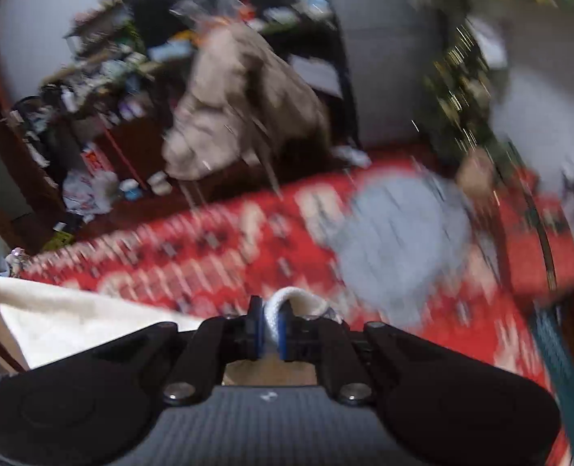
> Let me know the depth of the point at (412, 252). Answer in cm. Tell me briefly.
In camera coordinates, the point at (412, 252) has a depth of 32.1 centimeters.
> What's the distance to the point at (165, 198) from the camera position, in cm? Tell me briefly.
The range from the camera to the point at (165, 198) is 170.5 centimeters.
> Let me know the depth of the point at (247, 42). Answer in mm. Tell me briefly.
The point at (247, 42) lies at roughly 812 millimeters from the camera.
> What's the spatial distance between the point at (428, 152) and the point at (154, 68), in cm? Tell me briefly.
Measured in 3D, the distance from the point at (428, 152) to the point at (154, 68) is 144.7 centimeters.
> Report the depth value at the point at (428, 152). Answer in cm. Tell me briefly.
Seen from the camera, the point at (428, 152) lies at a depth of 138.5 centimeters.
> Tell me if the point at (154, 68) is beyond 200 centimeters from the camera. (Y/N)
N
